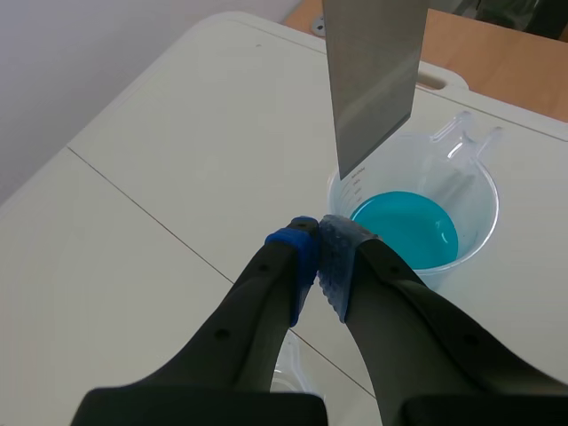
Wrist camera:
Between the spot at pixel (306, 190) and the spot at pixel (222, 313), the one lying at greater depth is the spot at pixel (306, 190).
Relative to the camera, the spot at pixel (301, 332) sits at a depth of 25.8 centimetres.
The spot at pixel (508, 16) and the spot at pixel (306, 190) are 122.5 centimetres apart.
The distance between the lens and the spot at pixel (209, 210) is 32.5 centimetres.
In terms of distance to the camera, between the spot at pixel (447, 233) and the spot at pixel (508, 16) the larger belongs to the spot at pixel (508, 16).
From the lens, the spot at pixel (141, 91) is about 42.4 centimetres away.
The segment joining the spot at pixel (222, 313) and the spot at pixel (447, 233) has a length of 21.0 centimetres.
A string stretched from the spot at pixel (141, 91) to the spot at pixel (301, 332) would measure 34.8 centimetres.
